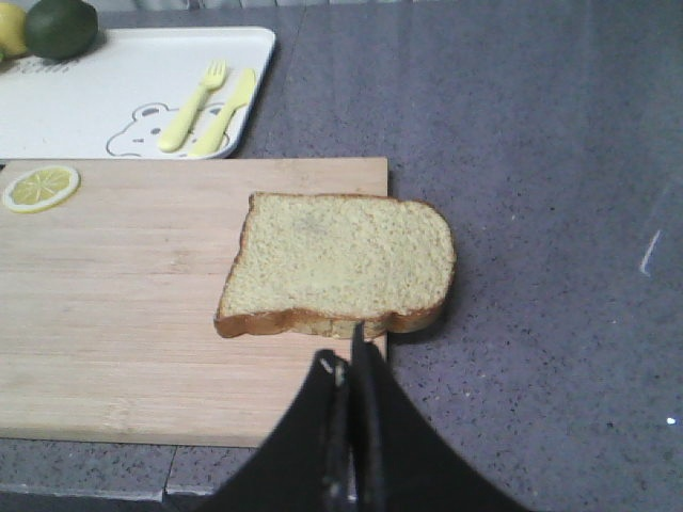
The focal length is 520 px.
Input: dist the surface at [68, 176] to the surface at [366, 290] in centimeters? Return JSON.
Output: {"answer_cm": 27.9}
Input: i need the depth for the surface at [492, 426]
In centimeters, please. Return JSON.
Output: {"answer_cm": 28.6}
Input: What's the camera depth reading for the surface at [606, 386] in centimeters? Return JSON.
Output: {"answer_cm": 29.7}
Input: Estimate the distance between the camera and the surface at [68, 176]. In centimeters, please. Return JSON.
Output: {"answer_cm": 43.3}
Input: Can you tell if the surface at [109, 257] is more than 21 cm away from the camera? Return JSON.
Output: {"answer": true}
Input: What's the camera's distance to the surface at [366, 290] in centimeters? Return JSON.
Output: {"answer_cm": 31.3}
